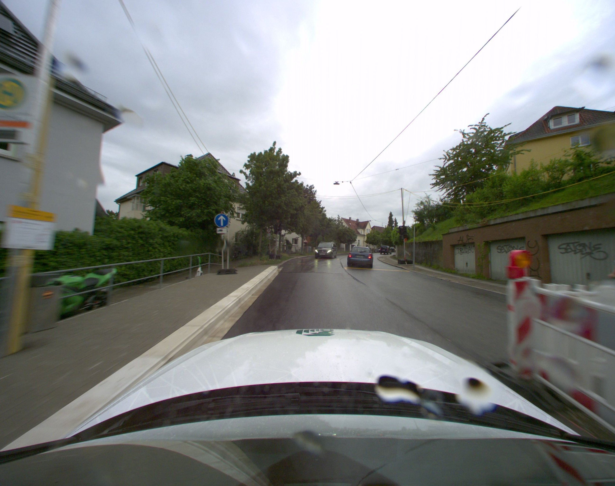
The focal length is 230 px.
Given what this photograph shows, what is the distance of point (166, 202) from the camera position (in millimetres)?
13912

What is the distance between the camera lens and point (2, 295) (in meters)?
3.06

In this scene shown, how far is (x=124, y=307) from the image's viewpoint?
469cm

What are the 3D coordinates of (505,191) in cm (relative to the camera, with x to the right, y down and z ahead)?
(1054, -271, 1249)

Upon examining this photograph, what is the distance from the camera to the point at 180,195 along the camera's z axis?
15336 mm

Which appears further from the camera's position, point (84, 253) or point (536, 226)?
point (536, 226)

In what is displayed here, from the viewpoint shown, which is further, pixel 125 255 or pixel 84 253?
pixel 125 255

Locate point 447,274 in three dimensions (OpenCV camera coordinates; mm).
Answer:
(7497, 1815, 12717)

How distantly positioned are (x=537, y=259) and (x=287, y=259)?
583 inches

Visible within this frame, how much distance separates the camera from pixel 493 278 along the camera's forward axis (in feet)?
38.2

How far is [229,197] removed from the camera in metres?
18.0

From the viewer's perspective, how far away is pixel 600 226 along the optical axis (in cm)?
723

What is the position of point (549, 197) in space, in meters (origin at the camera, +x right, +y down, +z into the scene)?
(11.12, -2.05, 10.77)

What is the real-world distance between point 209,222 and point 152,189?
210 inches

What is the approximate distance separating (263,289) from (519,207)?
13.6 metres

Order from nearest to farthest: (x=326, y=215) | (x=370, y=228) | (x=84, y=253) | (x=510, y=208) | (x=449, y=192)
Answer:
(x=84, y=253), (x=510, y=208), (x=449, y=192), (x=326, y=215), (x=370, y=228)

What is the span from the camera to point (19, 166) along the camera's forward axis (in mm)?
5982

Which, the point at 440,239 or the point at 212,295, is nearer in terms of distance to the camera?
the point at 212,295

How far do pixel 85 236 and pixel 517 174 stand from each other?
19.1 m

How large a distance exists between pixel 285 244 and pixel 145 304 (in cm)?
3650

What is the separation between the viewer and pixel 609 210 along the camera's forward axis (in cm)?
703

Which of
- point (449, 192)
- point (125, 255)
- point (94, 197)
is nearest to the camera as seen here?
point (94, 197)

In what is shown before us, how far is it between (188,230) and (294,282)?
333 inches
